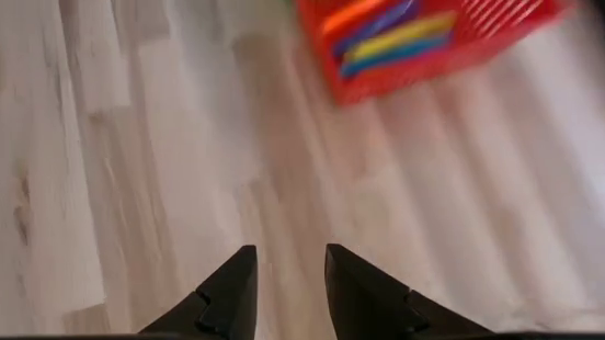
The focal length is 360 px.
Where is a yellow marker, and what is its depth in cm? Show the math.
Position in the image: (435, 25)
Opposite edges: (347, 52), (455, 19)
Size in pixels = sqrt((455 - 347)**2 + (52 - 19)**2) = 113 px
Physical size ~ 8.7 cm
Distance from the camera = focal length * physical size / size in pixels = 360 * 8.7 / 113 = 27.7 cm
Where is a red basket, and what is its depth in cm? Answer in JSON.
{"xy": [493, 21], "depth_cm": 26.0}
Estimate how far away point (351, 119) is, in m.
0.268
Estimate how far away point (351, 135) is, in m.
0.265
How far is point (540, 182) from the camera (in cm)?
25.1
